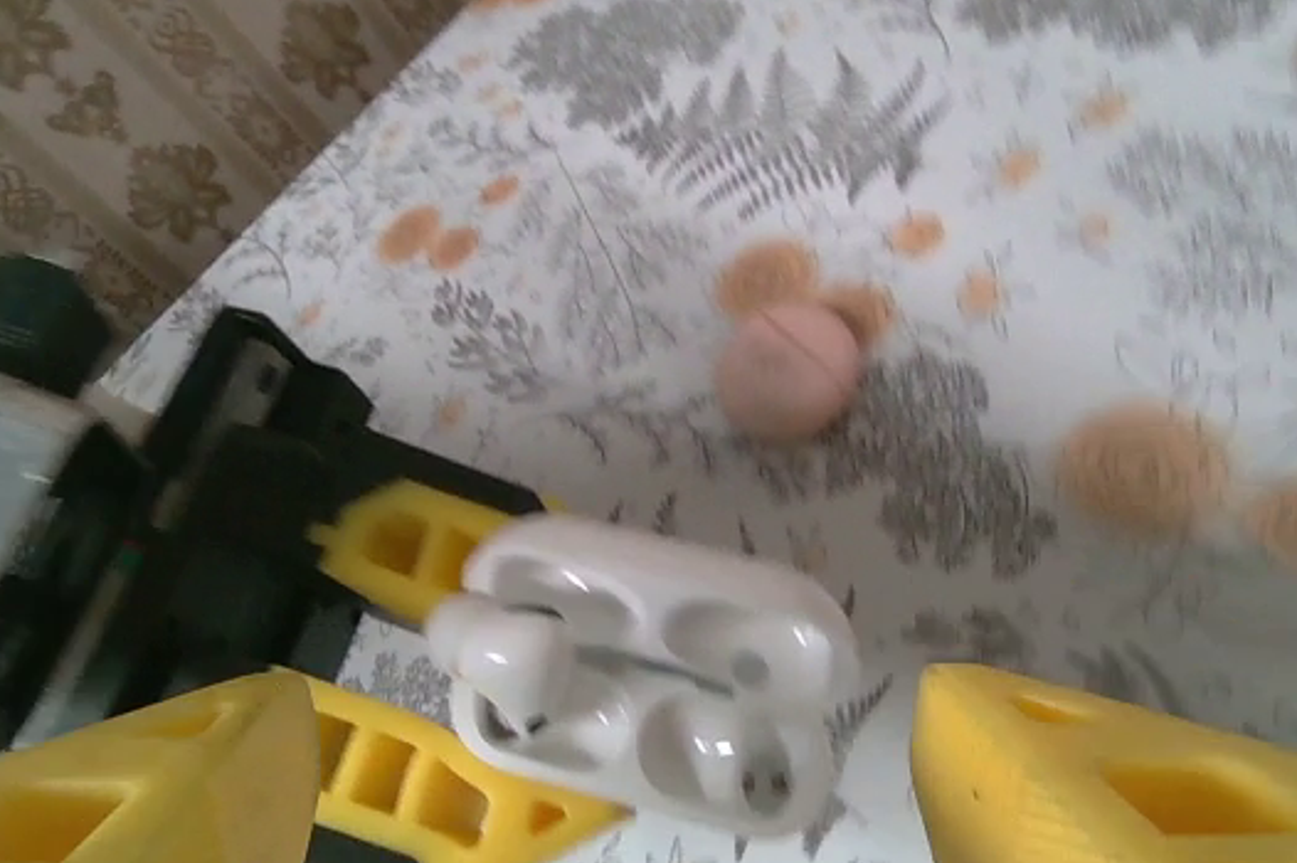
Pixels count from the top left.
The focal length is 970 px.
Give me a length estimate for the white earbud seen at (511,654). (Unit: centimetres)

2.2 centimetres.

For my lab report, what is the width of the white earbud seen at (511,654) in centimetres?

About 1.5 centimetres across.

